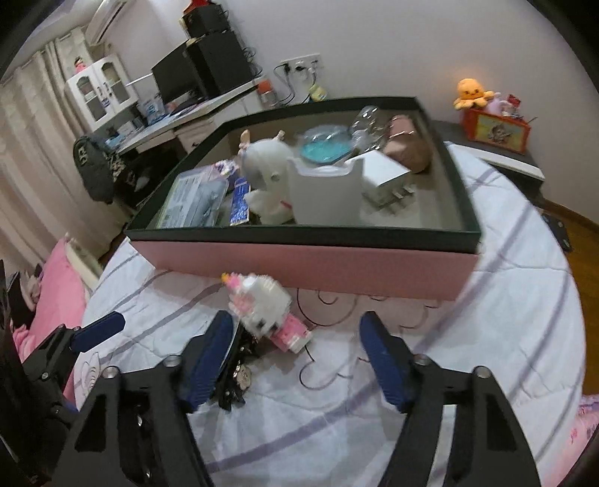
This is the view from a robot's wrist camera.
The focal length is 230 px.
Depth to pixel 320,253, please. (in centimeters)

Approximately 11.8 cm.

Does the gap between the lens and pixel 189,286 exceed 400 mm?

No.

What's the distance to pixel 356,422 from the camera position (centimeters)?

Approximately 9.6 cm.

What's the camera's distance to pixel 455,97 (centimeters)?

Approximately 72.2 cm.

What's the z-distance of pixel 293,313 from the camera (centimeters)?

Approximately 14.9 cm.

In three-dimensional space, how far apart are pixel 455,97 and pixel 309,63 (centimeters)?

Approximately 78.5 cm.

